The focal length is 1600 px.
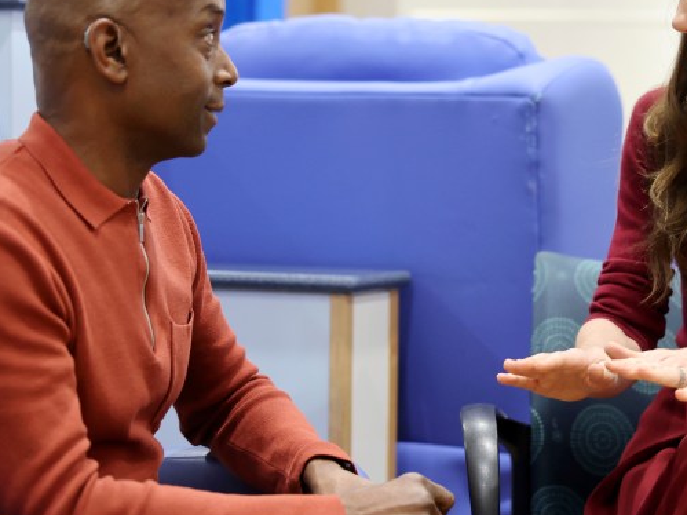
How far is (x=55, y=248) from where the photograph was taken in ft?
5.14

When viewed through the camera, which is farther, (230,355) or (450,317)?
(450,317)

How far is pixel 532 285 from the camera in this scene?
2732 millimetres

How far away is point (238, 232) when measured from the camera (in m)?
2.98

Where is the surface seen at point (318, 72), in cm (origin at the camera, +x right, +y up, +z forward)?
(-5, 35, 303)

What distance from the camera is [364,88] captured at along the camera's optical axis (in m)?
2.87

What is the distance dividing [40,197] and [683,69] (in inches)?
37.7

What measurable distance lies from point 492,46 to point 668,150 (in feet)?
2.76

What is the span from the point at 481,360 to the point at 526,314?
0.14 meters

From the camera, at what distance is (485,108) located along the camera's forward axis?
2.75m

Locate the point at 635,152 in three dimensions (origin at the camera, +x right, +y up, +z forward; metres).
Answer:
(0.41, 0.15, 2.21)

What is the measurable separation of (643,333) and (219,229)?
1.04 meters

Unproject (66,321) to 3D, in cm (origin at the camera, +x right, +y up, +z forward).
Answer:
(-27, -6, 158)

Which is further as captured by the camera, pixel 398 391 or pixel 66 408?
pixel 398 391

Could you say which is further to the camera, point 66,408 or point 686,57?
point 686,57

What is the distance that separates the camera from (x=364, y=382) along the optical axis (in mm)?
2735

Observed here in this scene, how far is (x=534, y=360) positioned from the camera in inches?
74.9

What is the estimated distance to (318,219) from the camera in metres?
2.91

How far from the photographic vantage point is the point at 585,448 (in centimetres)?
230

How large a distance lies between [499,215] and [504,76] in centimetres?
25

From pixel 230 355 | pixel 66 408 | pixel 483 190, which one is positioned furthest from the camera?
pixel 483 190

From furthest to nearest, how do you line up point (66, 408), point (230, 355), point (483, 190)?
1. point (483, 190)
2. point (230, 355)
3. point (66, 408)

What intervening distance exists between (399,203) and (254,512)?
1.31 meters
